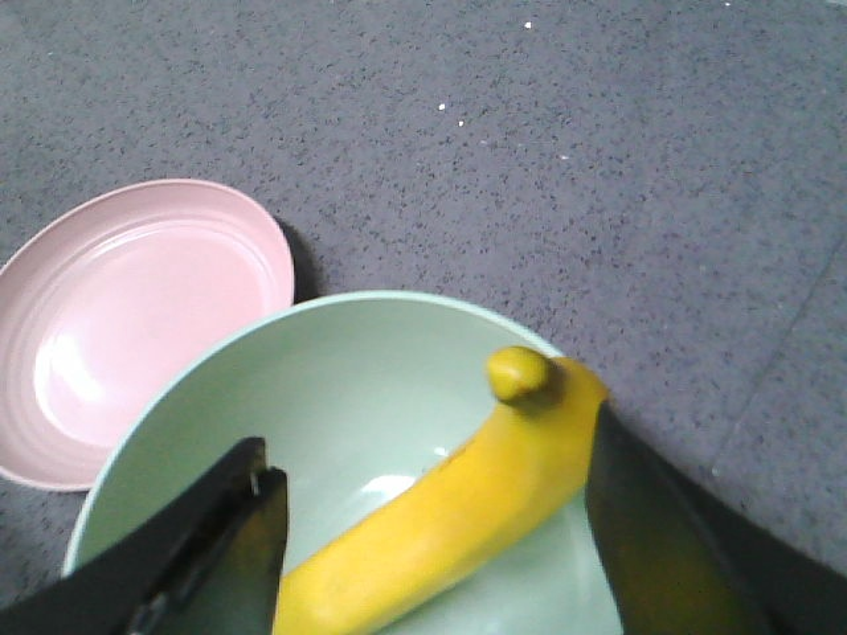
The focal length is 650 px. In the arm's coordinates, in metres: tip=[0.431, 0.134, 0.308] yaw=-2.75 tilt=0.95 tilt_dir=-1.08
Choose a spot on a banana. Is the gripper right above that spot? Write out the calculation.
Banana: at (463, 509)
Where the gripper would land: (500, 624)
Offset right in the picture ≈ -0.006 m
Offset up in the picture ≈ 0.027 m
Picture right, in the arm's axes = (cos(yaw), sin(yaw)) = (cos(-2.75), sin(-2.75)) = (-0.924, -0.382)
Picture up, in the arm's axes = (-sin(yaw), cos(yaw)) = (0.382, -0.924)
Move = offset right × picture right + offset up × picture up = -0.006 × (-0.924, -0.382) + 0.027 × (0.382, -0.924) = (0.016, -0.023) m
New position = tip + move = (0.431, 0.134) + (0.016, -0.023) = (0.447, 0.111) m
Distance to move = √(0.016² + (-0.023)²) = 0.028 m
Lined up (within 0.02 m)? 0.028 ≥ 0.02, so no
